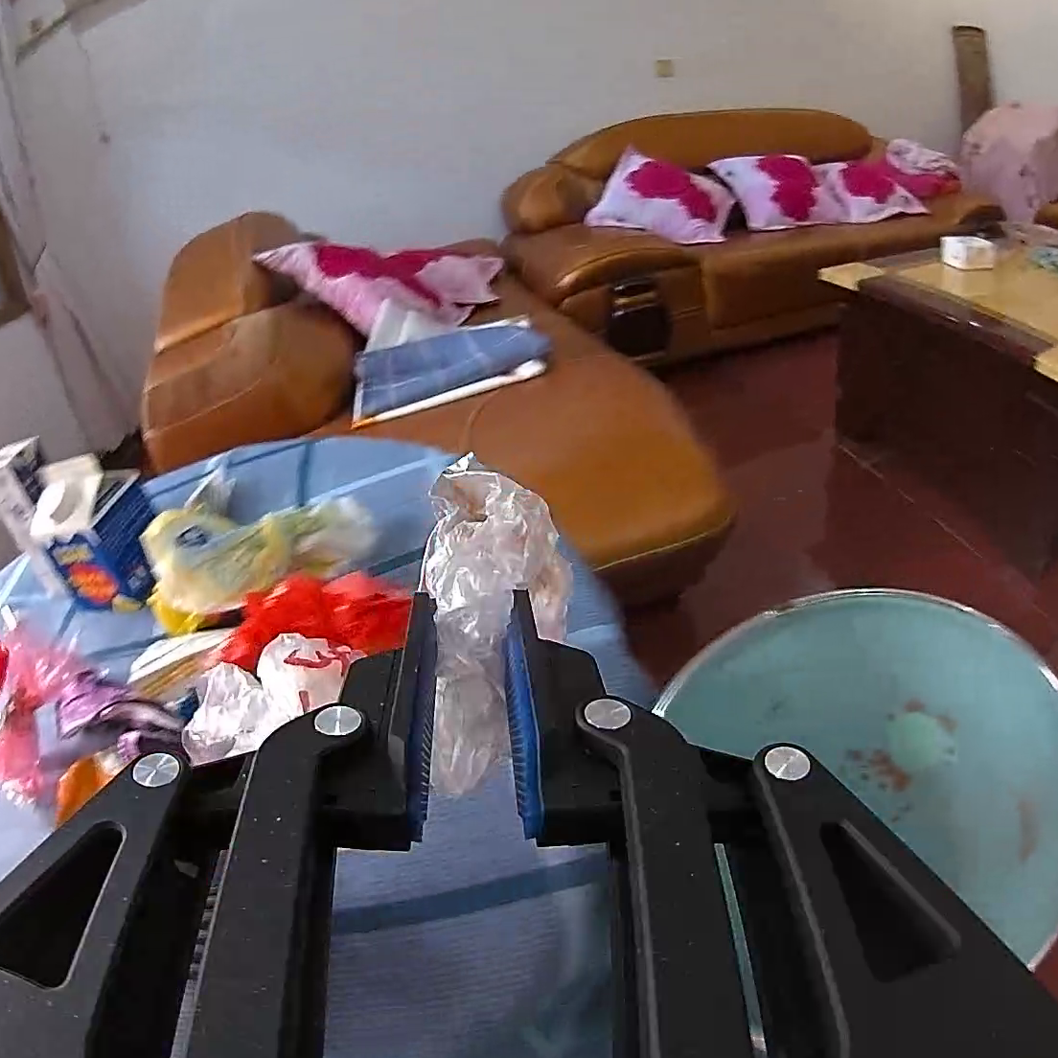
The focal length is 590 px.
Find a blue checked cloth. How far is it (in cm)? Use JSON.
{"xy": [412, 372], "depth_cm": 115.5}
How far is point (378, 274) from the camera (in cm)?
142.7
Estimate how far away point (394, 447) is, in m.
0.473
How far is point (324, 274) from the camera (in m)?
1.364
